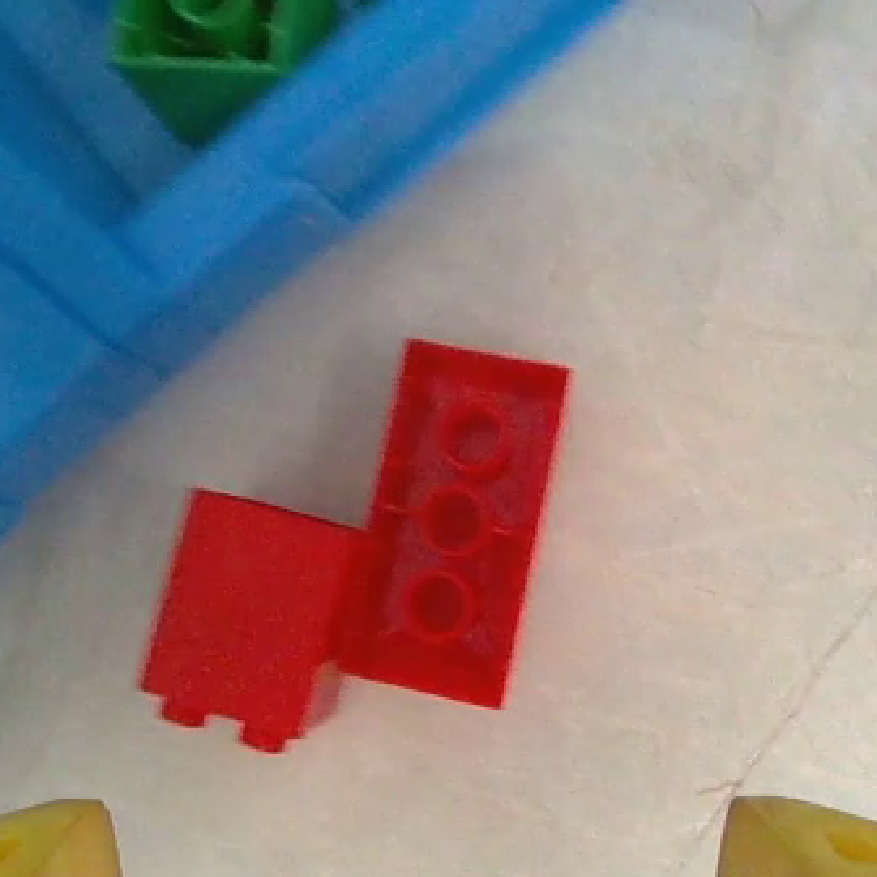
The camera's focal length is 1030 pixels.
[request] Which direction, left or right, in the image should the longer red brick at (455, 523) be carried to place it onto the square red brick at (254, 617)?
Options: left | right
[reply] left
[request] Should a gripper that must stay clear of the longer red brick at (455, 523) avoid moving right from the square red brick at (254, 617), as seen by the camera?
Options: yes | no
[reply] yes
